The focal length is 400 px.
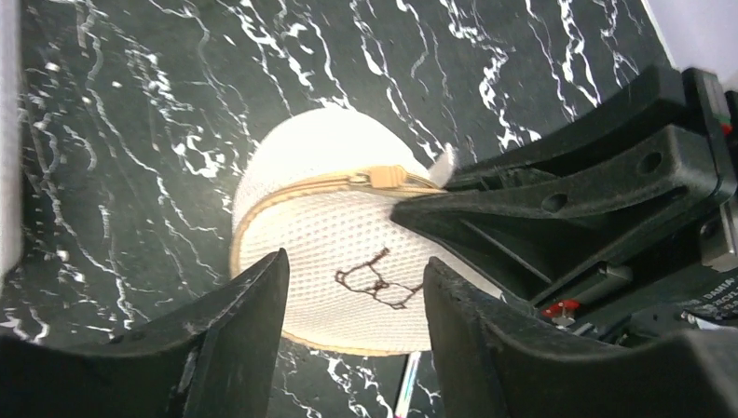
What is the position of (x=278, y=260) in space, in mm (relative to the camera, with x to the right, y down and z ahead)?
(-31, 18, 138)

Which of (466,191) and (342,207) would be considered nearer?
(466,191)

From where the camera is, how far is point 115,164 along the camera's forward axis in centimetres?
32.6

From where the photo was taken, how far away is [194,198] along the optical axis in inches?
13.44

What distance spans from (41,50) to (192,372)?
14.81 inches

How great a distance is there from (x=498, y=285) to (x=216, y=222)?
24.7 cm

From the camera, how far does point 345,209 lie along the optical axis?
0.675ft

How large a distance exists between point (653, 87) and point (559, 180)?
4.2 cm

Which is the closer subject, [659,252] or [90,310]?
[659,252]

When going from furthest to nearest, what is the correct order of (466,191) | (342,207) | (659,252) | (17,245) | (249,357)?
1. (17,245)
2. (342,207)
3. (466,191)
4. (659,252)
5. (249,357)

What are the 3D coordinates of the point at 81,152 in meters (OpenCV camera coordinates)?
(-0.235, -0.046, 0.320)

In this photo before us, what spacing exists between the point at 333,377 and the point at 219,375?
0.31m

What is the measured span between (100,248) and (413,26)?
0.35m

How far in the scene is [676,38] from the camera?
491 mm

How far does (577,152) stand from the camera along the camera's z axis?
15.8cm

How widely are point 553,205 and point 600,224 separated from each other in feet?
0.06

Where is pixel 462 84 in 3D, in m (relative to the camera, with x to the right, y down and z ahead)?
(0.096, -0.128, 0.414)

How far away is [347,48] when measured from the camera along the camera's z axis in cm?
38.4

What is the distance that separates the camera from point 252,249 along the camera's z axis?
0.22m

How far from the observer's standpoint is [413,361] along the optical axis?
0.38 meters

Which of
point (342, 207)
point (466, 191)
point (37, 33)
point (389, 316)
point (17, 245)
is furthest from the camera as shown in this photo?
point (37, 33)

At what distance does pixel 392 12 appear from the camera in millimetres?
399

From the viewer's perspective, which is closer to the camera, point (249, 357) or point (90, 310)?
point (249, 357)
